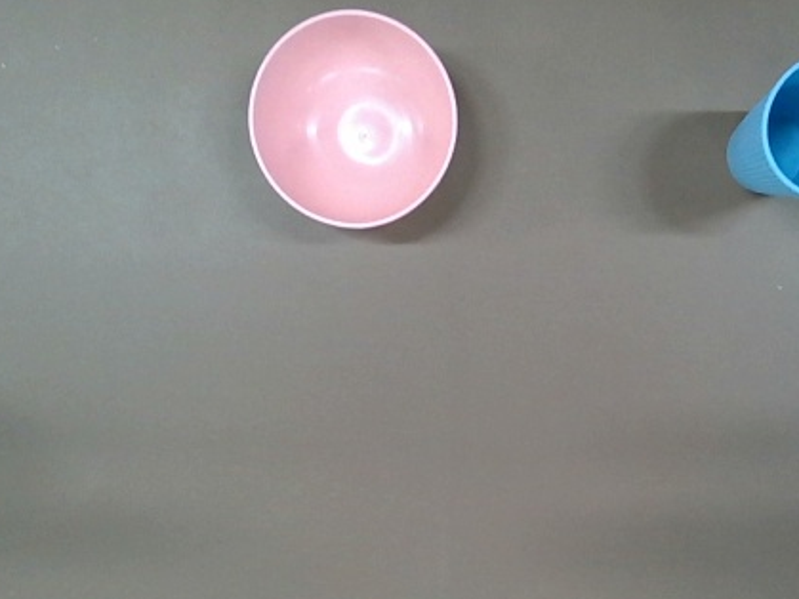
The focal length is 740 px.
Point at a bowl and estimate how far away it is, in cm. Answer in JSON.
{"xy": [351, 111], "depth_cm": 51.4}
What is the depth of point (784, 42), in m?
0.512
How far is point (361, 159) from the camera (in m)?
0.523
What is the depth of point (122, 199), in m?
0.542
